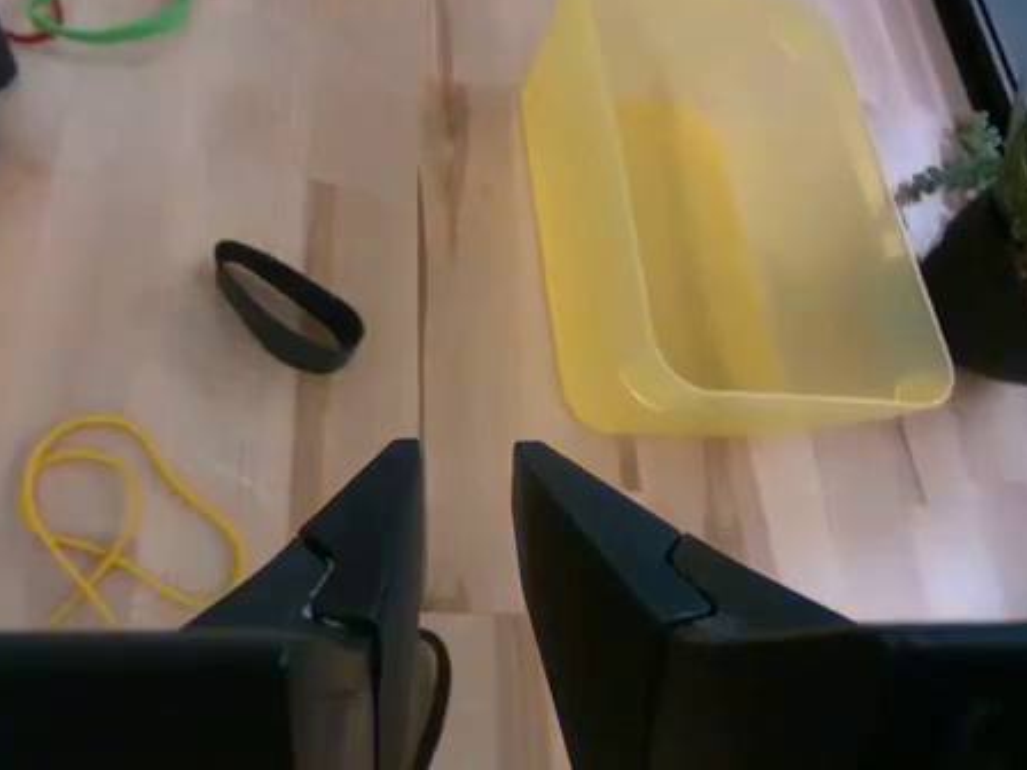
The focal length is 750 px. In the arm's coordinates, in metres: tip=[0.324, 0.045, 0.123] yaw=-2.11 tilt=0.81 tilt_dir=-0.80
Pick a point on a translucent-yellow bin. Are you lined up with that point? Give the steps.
Translucent-yellow bin: at (741, 310)
Spot straight below the gripper: (332, 588)
Offset right in the image ≈ 0.175 m
Offset up in the image ≈ 0.123 m
Image right, in the arm's axes = (cos(yaw), sin(yaw)) = (cos(-2.11), sin(-2.11)) = (-0.513, -0.858)
Image up, in the arm's axes = (-sin(yaw), cos(yaw)) = (0.858, -0.513)
Move = offset right × image right + offset up × image up = 0.175 × (-0.513, -0.858) + 0.123 × (0.858, -0.513) = (0.016, -0.213) m
Goal = tip + move = (0.324, 0.045) + (0.016, -0.213) = (0.340, -0.168) m
Distance to move = √(0.016² + (-0.213)²) = 0.214 m
Lined up (within 0.02 m)? 0.214 ≥ 0.02, so no
